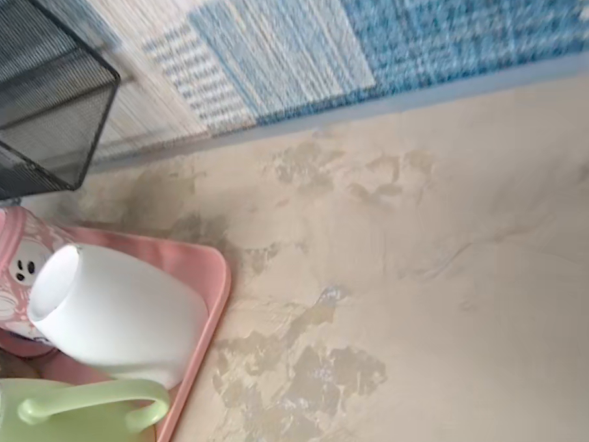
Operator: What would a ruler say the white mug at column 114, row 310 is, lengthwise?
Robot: 11.4 cm
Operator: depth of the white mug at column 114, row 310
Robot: 27.9 cm
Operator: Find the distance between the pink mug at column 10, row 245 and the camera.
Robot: 31.9 cm
